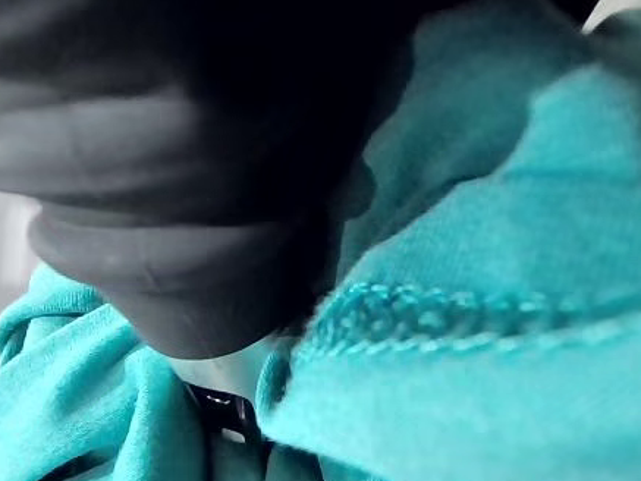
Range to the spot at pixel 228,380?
roughly 74mm
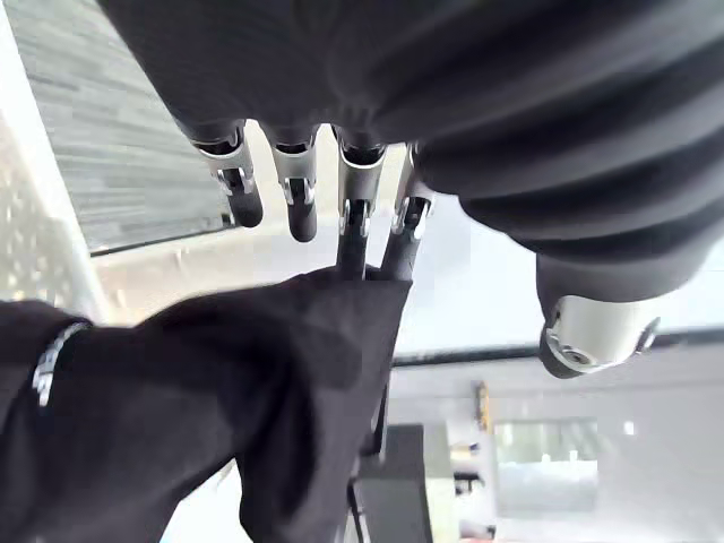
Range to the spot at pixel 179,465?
roughly 83mm
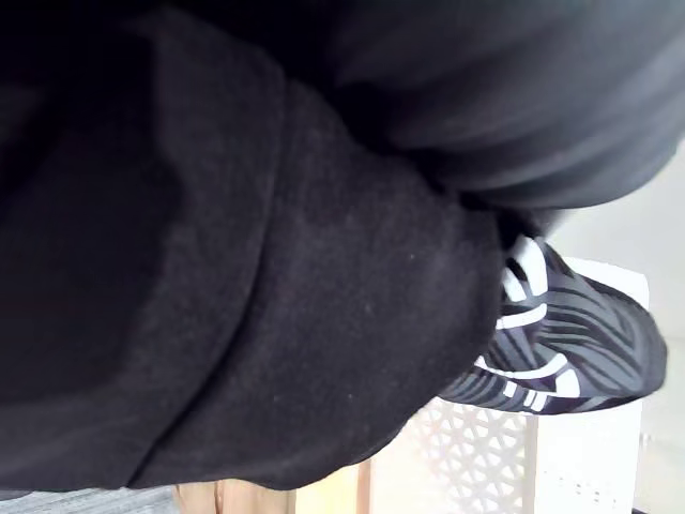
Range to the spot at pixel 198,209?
roughly 50mm
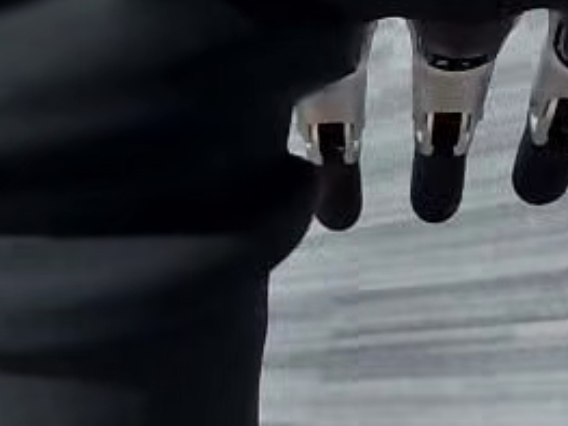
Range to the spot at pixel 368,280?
roughly 897mm
